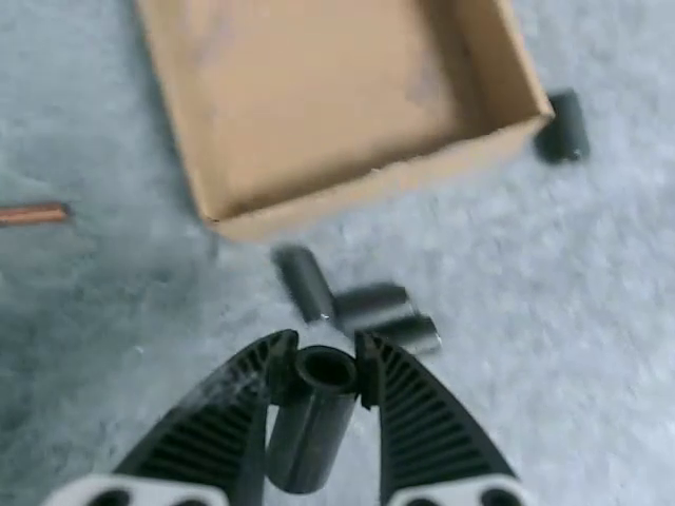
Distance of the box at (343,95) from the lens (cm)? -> Approximately 26.0 cm.
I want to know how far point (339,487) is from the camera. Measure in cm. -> I'd say 22.8 cm.
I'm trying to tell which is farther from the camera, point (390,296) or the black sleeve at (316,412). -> Point (390,296) is farther.
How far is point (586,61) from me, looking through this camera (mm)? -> Its depth is about 256 mm.
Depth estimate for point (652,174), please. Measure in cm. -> Looks like 24.6 cm.
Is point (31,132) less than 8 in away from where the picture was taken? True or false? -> False
